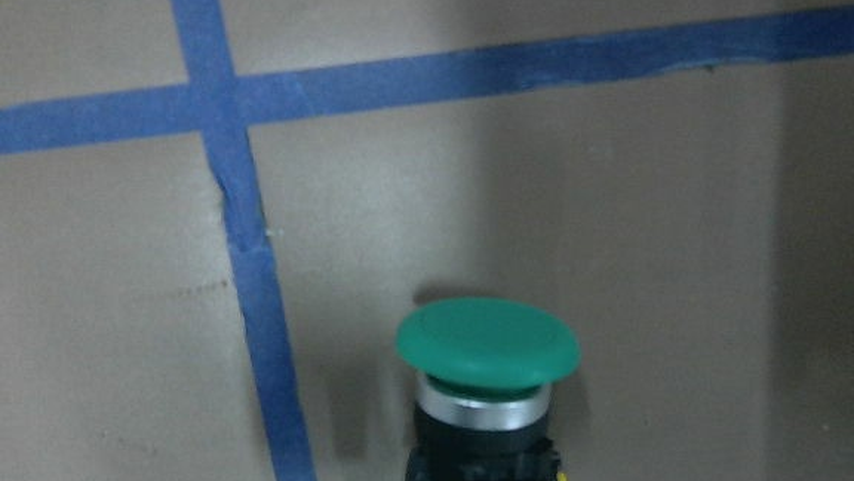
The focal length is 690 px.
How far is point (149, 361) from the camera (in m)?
0.164
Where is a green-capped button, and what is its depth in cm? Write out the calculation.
Position in the image: (479, 342)
Edges: (398, 336), (578, 350)
Apparent size = sqrt((578 - 398)**2 + (350 - 336)**2) = 181 px
Physical size ~ 3.7 cm
Distance = focal length * physical size / apparent size = 690 * 3.7 / 181 = 14.1 cm
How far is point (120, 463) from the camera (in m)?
0.170
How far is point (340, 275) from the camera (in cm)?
16.0
